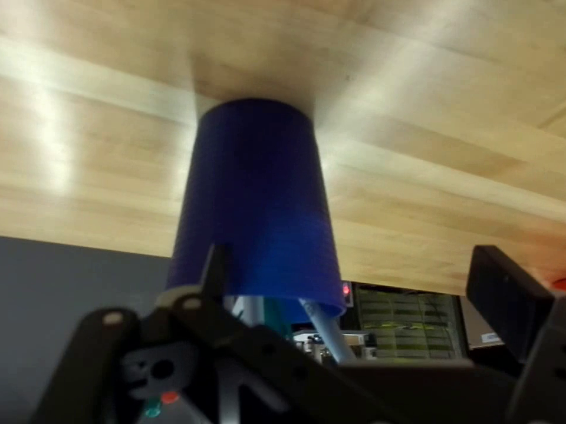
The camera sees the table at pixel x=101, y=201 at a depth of 31 cm.
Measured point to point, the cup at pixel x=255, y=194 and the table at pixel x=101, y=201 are 19 cm apart.
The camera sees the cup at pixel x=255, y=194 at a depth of 17 cm.
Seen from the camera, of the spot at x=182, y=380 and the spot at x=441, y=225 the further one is the spot at x=441, y=225.
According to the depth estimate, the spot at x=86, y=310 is 127 cm from the camera.
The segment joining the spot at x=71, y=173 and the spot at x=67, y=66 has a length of 11 cm.
